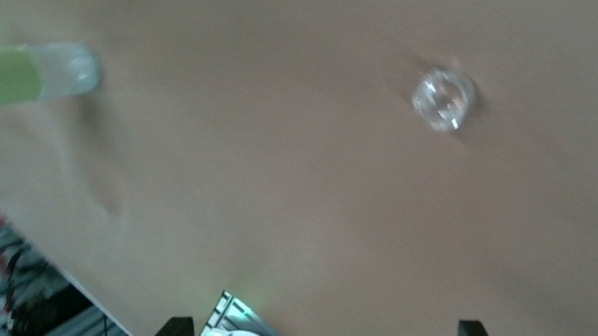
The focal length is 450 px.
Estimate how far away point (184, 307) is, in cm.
73.5
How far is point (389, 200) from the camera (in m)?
0.519
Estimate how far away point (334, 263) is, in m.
0.581
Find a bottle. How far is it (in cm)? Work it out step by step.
Position in the image: (37, 73)
Edges: (39, 45), (44, 98)
Size in pixels = sqrt((44 - 39)**2 + (98 - 45)**2) = 53 px
Real size ~ 7.1 cm
Depth = focal length * real size / size in pixels = 450 * 7.1 / 53 = 60.3 cm
